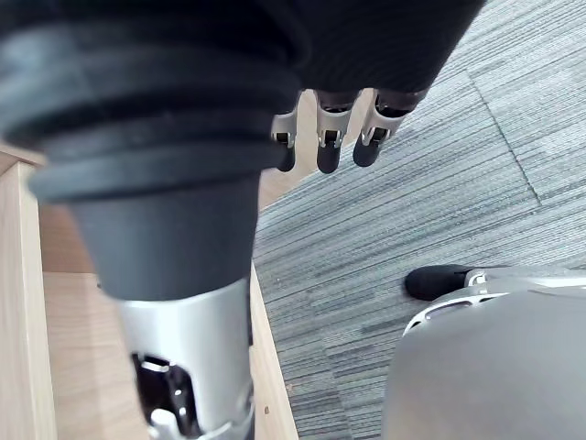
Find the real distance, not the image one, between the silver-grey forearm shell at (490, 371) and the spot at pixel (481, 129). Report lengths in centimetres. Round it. They're about 58 cm apart.
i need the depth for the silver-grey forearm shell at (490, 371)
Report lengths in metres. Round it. I'd estimate 0.13 m.
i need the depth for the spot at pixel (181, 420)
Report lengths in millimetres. Around 66 mm.
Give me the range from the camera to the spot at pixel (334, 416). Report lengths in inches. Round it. I'd estimate 23 in.
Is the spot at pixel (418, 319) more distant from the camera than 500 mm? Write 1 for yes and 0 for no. 0
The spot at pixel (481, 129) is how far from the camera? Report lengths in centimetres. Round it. Roughly 54 cm.
